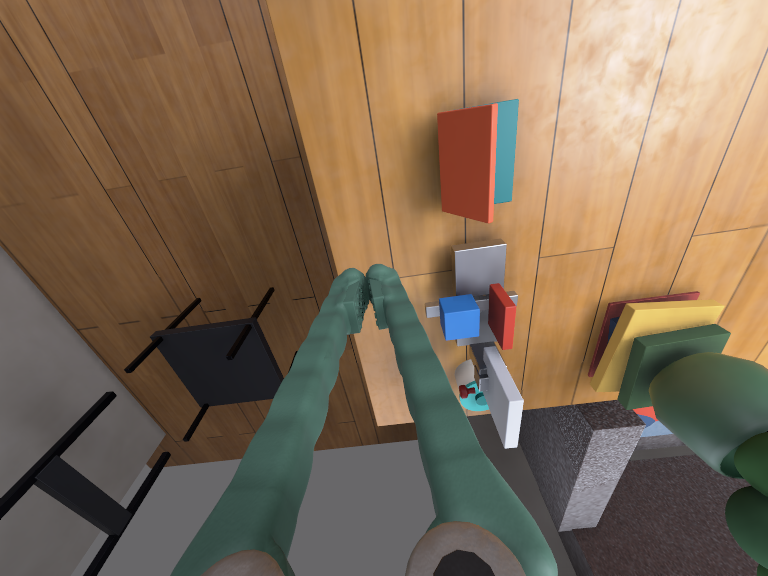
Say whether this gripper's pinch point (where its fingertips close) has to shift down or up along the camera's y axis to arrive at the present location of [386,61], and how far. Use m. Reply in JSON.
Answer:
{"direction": "up", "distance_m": 0.314}

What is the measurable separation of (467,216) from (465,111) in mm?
133

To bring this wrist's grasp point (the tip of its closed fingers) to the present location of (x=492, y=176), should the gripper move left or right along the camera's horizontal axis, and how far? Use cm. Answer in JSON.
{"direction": "right", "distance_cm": 14.7}

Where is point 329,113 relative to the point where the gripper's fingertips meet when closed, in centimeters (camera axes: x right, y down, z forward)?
(-7.1, -26.0, 25.7)

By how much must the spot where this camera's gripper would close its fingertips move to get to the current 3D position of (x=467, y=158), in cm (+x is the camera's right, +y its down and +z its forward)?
(12.1, -17.2, 21.1)

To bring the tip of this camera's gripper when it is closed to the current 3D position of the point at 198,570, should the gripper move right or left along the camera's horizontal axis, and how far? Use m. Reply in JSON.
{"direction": "left", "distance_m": 0.022}

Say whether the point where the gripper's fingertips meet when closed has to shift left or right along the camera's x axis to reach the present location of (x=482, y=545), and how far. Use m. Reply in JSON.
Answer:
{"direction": "right", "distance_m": 0.025}

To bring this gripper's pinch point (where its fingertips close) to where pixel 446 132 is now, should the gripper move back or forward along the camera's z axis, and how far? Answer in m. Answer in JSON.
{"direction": "forward", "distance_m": 0.227}

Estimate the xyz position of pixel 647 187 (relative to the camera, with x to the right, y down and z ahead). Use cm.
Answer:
(45.0, -17.2, 49.3)

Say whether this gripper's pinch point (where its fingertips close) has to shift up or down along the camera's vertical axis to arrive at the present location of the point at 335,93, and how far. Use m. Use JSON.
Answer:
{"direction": "up", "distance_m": 0.281}

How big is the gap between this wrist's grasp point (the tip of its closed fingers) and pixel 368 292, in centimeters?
0.5

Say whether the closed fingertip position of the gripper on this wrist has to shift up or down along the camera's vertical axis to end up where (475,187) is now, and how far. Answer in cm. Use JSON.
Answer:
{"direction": "up", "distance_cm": 13.5}

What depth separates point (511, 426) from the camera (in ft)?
1.49

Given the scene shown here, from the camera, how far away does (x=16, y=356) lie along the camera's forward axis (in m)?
1.54

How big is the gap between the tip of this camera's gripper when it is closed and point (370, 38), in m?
0.40

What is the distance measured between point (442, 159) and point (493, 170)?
3.63 inches

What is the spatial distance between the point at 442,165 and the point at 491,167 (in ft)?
0.30

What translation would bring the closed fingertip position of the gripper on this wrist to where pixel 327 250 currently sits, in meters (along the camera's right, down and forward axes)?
(-0.300, -0.205, 1.413)

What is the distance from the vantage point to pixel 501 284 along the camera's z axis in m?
0.54

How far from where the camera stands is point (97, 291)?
1.69 metres
